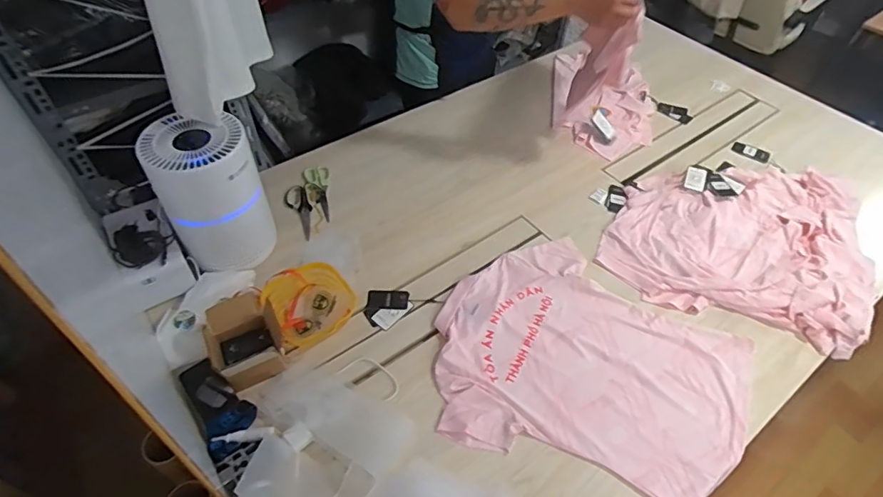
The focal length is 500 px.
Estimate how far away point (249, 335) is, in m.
0.908
